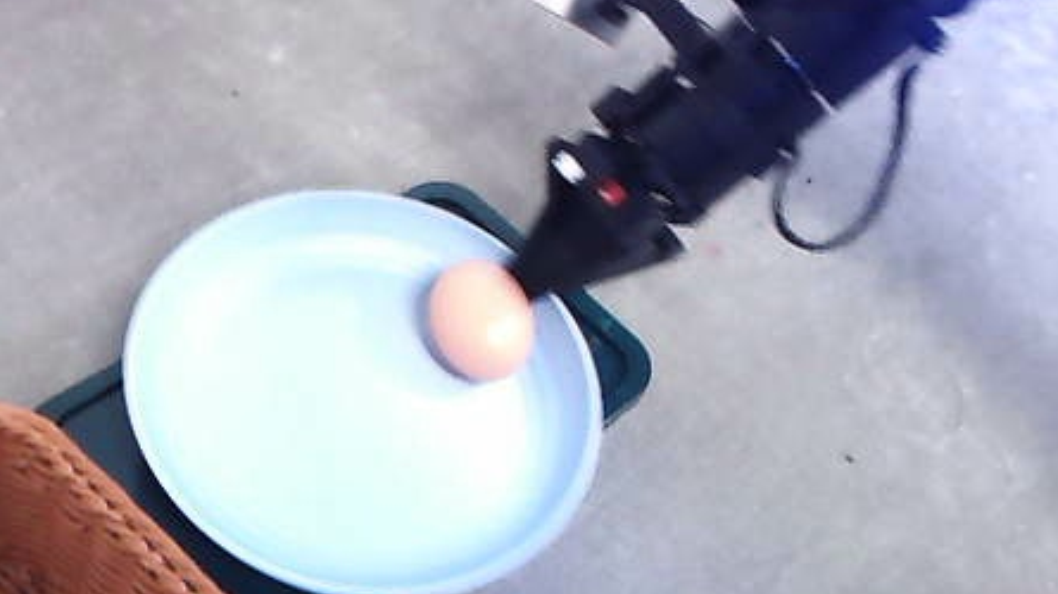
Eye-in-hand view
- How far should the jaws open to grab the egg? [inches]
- 2.0 inches
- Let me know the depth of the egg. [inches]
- 19.8 inches
